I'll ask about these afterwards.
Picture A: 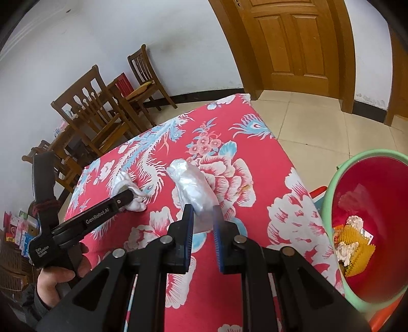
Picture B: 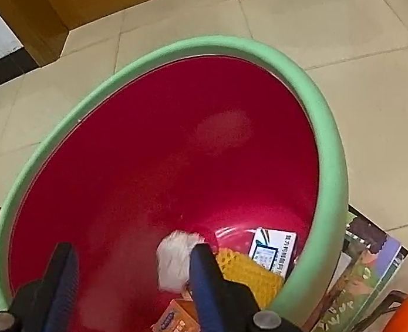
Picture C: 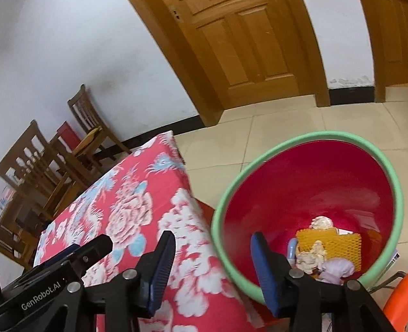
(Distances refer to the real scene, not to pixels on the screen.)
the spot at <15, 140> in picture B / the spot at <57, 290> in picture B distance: 1305 millimeters
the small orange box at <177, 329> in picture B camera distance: 341 millimeters
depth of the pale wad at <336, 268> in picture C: 246 millimeters
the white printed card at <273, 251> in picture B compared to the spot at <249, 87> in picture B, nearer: the spot at <249, 87> in picture B
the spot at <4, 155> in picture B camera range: 1181 millimeters
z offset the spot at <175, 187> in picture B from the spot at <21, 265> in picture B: 146 millimeters
